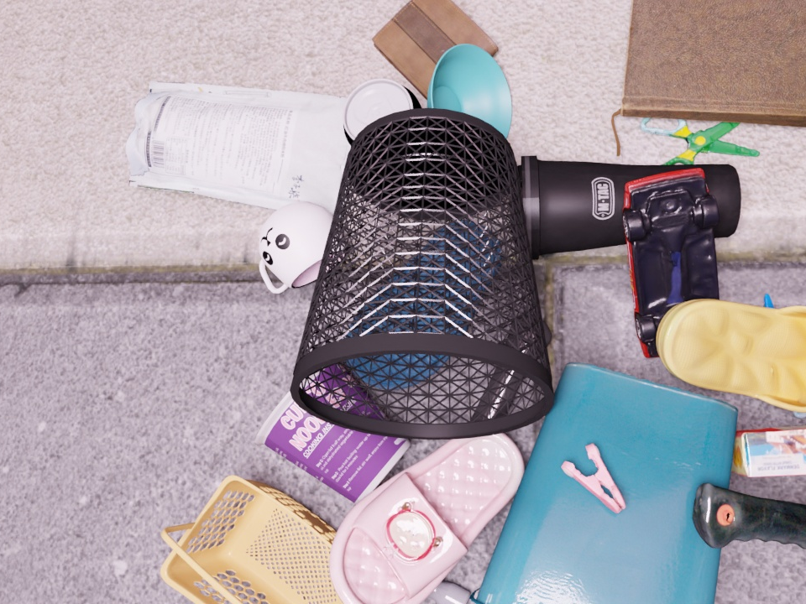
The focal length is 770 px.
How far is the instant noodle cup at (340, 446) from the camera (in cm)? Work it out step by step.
Opposite edges: (277, 404), (387, 475)
Real span across the line of sight ≈ 13.5 cm
Span in pixels = √((387 - 277)² + (475 - 404)²) = 131 px
Depth = focal length · real span / span in pixels = 770 · 13.5 / 131 = 79.4 cm
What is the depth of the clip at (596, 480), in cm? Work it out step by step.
Opposite edges: (585, 448), (625, 503)
Real span across the line of sight ≈ 5.4 cm
Span in pixels = √((625 - 585)² + (503 - 448)²) = 68 px
Depth = focal length · real span / span in pixels = 770 · 5.4 / 68 = 61.1 cm
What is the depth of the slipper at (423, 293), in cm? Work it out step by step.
Opposite edges: (491, 234), (362, 381)
Real span across the line of sight ≈ 20.8 cm
Span in pixels = √((491 - 362)² + (381 - 234)²) = 196 px
Depth = focal length · real span / span in pixels = 770 · 20.8 / 196 = 81.7 cm
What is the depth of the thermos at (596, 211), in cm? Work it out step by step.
Opposite edges: (523, 207), (741, 195)
Real span across the line of sight ≈ 22.0 cm
Span in pixels = √((741 - 523)² + (207 - 195)²) = 218 px
Depth = focal length · real span / span in pixels = 770 · 22.0 / 218 = 77.7 cm
